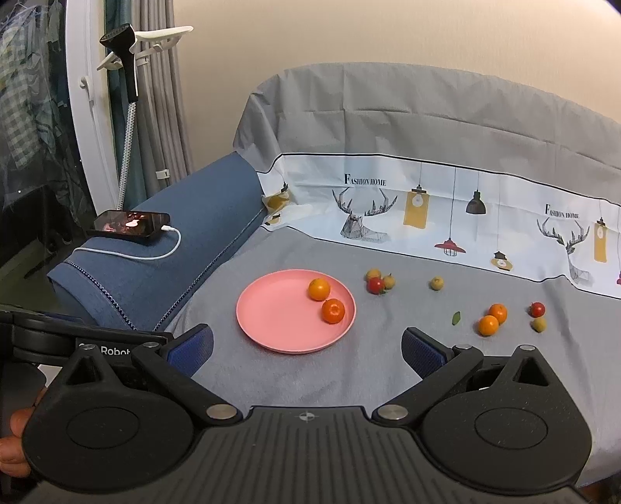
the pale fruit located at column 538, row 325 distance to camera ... 40.9 cm.
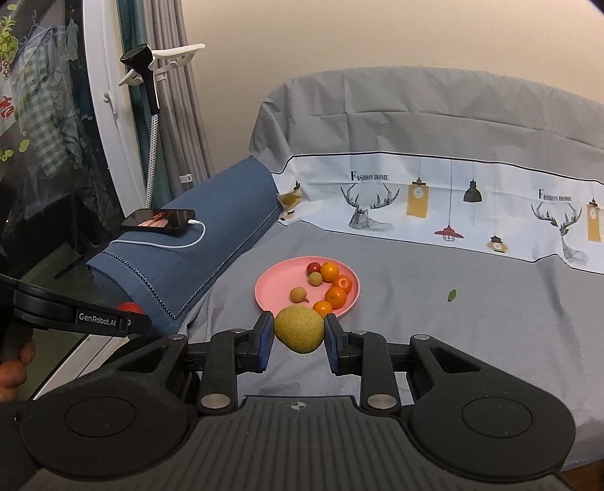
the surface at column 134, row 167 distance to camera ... 108.2 cm.
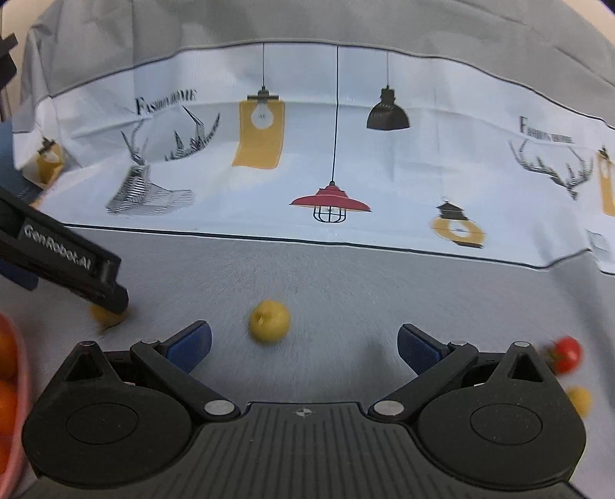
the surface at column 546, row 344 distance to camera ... 16.2 cm.
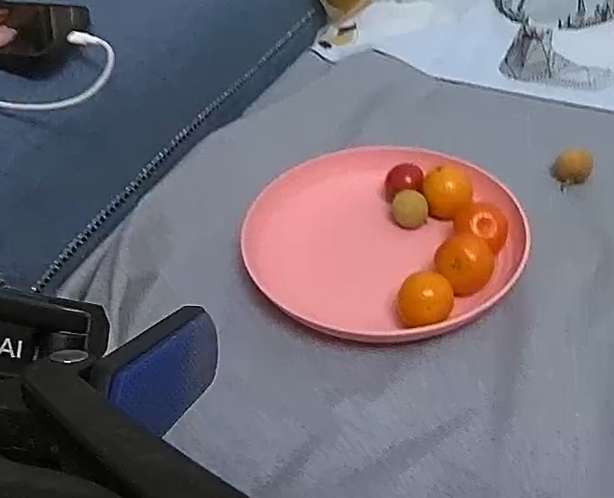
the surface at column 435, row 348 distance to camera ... 42.7 cm.
